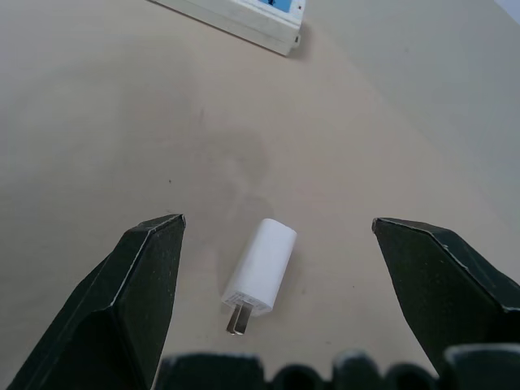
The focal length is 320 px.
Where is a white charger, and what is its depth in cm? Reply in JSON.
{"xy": [253, 286], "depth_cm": 16.3}
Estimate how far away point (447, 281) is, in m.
0.068
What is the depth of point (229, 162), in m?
0.224
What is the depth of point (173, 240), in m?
0.094
